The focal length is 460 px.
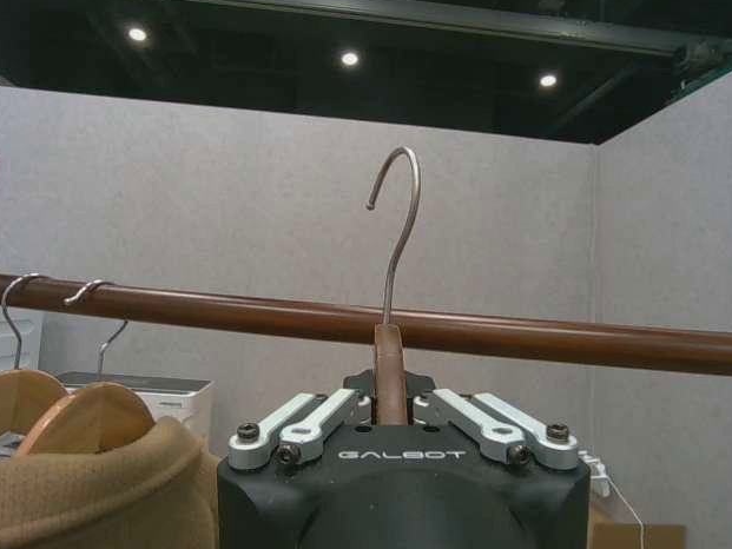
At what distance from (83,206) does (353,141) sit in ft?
3.75

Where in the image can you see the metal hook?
(415, 202)

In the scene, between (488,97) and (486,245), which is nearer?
(486,245)

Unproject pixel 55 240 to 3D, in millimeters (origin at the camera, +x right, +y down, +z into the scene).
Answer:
(-1263, -137, 1865)

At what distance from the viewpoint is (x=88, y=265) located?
187.3 centimetres

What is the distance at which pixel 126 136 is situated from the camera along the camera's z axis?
1903mm

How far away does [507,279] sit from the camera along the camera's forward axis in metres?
1.97

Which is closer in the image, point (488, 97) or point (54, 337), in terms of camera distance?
point (54, 337)

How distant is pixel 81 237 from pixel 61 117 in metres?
0.50

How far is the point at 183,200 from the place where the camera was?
6.283ft

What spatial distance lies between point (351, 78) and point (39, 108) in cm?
209.8

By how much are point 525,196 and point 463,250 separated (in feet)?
1.17

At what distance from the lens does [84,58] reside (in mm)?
3229

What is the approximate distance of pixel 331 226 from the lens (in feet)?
6.40

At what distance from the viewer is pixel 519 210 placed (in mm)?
1983

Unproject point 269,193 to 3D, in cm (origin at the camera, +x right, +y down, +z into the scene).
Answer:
(-40.4, -33.9, 193.9)

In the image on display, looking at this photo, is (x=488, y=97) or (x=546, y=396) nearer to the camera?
(x=546, y=396)

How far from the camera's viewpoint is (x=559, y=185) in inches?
78.43
